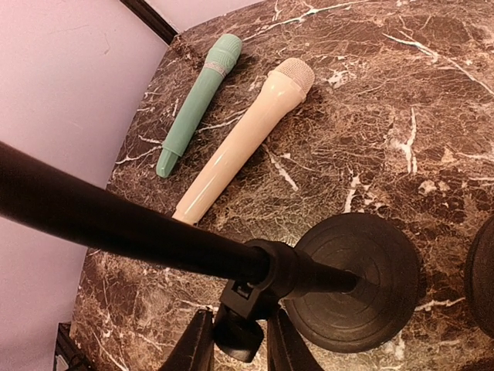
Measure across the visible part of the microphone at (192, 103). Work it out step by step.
Actual span: about 3.2 cm
Opposite edges: (185, 99), (205, 110)
Span in the image = sqrt((205 - 185)^2 + (110 - 99)^2) = 23 px
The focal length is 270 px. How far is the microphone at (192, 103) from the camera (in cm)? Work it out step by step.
Distance from the camera = focal length * actual span / span in the image = 270 * 3.2 / 23 = 37.6 cm
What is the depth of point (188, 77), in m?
0.44
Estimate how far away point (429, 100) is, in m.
0.21
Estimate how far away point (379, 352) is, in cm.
15.9
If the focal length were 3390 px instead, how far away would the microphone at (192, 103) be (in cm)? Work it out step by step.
Distance from the camera = focal length * actual span / span in the image = 3390 * 3.2 / 23 = 471.7 cm
